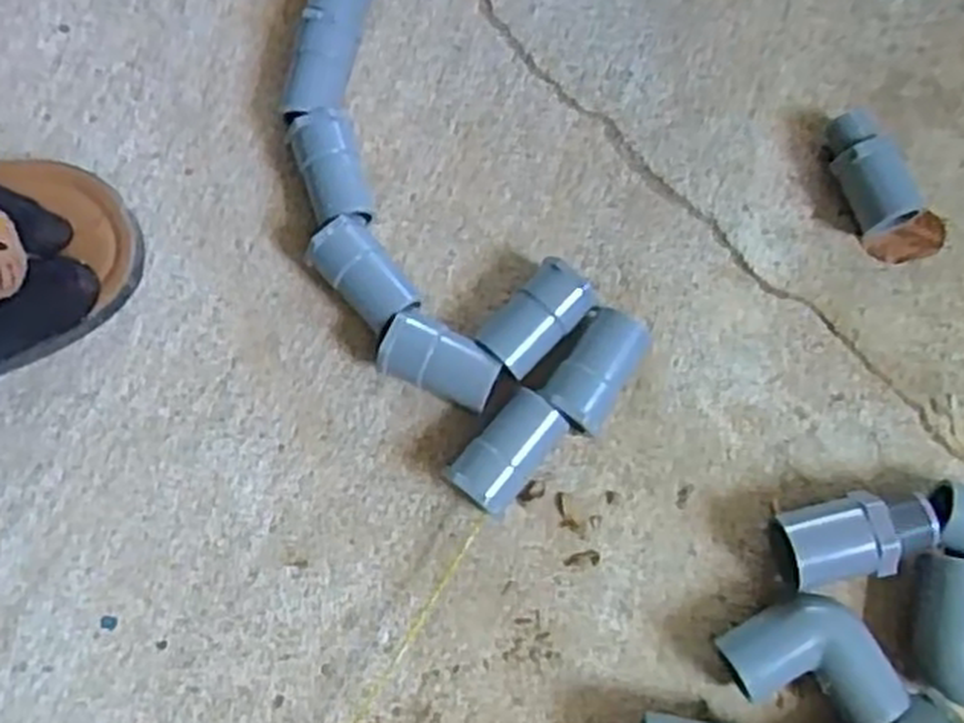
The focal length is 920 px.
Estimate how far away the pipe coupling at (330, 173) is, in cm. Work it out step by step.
Edges: (314, 110), (342, 215)
Real size: about 5.1 cm
Size in pixels = sqrt((342 - 314)^2 + (215 - 110)^2) = 109 px
Distance = focal length * real size / size in pixels = 920 * 5.1 / 109 = 43.0 cm
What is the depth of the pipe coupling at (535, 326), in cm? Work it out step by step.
Edges: (579, 273), (496, 358)
Real size: about 5.3 cm
Size in pixels = sqrt((579 - 496)^2 + (358 - 273)^2) = 119 px
Distance = focal length * real size / size in pixels = 920 * 5.3 / 119 = 41.0 cm
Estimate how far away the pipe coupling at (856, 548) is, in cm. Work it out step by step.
Edges: (776, 551), (938, 521)
Real size: about 6.9 cm
Size in pixels = sqrt((938 - 776)^2 + (551 - 521)^2) = 165 px
Distance = focal length * real size / size in pixels = 920 * 6.9 / 165 = 38.5 cm
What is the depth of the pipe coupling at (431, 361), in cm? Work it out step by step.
Edges: (383, 335), (493, 384)
Real size: about 5.4 cm
Size in pixels = sqrt((493 - 383)^2 + (384 - 335)^2) = 120 px
Distance = focal length * real size / size in pixels = 920 * 5.4 / 120 = 41.4 cm
